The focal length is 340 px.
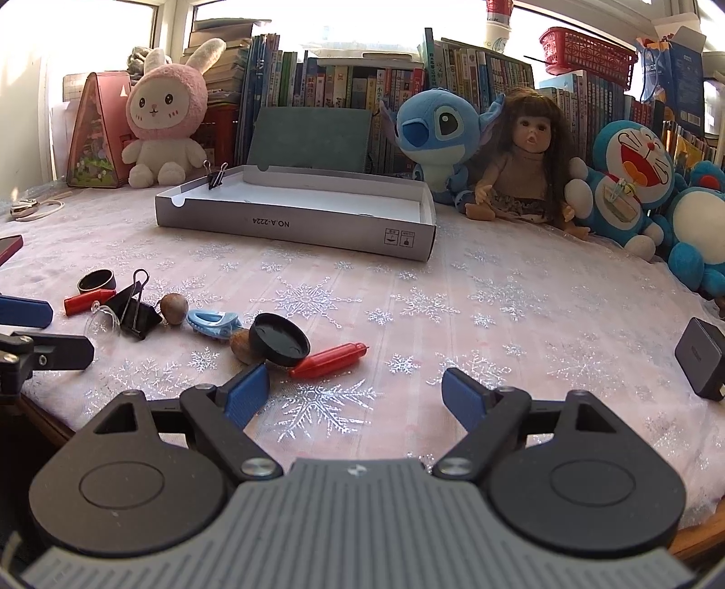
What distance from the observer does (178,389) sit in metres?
0.147

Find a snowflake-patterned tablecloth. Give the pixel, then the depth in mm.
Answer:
(476, 317), 234 mm

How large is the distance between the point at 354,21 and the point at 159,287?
0.832m

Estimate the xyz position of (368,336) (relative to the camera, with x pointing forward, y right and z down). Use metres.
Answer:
(0.204, 0.005, 0.029)

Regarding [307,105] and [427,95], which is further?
[307,105]

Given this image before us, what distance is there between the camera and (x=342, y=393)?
163 mm

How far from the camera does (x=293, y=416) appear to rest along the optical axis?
146 millimetres

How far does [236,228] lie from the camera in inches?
12.47

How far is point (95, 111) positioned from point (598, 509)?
796 millimetres

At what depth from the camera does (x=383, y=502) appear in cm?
4.7

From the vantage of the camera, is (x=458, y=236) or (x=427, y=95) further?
(x=427, y=95)

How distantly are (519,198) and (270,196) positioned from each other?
38.5 cm

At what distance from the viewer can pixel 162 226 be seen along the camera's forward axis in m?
0.330

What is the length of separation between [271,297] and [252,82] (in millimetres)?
544

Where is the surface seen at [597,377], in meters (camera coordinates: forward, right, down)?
(0.178, 0.158, 0.059)

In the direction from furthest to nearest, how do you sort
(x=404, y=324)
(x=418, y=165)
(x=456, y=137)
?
(x=418, y=165) → (x=456, y=137) → (x=404, y=324)

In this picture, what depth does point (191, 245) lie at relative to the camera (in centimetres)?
29.5

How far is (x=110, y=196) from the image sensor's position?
0.437 metres
